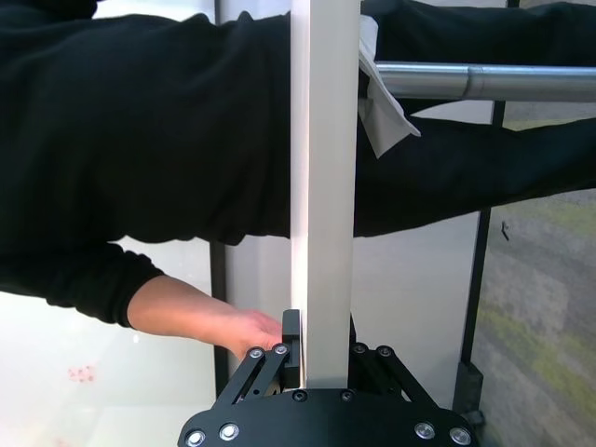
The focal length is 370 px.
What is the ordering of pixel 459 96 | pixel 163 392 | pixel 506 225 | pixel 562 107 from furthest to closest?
1. pixel 163 392
2. pixel 506 225
3. pixel 562 107
4. pixel 459 96

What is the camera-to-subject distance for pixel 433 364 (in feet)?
4.99

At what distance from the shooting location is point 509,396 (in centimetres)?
125.1

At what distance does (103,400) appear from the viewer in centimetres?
142.2

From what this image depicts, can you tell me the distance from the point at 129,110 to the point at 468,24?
0.53m

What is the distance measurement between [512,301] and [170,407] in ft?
4.42

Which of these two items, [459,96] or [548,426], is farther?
[548,426]

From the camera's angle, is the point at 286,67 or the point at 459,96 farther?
the point at 286,67

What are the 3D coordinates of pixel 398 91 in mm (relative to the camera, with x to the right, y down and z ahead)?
(86, -112, 300)

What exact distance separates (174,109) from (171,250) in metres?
0.89

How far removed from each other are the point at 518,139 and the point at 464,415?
1.25 m

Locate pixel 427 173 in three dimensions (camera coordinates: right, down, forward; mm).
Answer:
(215, -86, 585)

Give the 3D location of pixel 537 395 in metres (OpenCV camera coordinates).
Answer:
(0.756, 0.520, 1.120)

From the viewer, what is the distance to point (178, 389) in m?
1.44

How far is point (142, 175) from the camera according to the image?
520 millimetres

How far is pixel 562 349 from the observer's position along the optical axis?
1.03 m

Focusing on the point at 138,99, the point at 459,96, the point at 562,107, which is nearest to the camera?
the point at 459,96

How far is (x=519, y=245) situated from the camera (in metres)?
1.21

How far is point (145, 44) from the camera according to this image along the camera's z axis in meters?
0.50

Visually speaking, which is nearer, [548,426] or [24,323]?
[548,426]

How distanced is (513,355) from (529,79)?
4.022 feet

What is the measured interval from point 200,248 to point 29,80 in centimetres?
88.6

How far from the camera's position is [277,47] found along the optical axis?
0.53 metres
